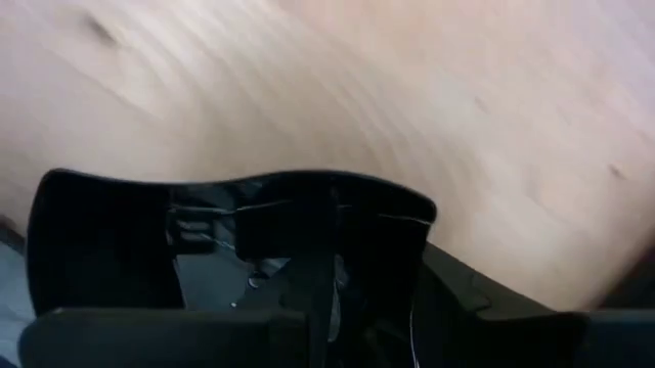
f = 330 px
lateral correction for the glossy black plate @ (x=206, y=245) = left
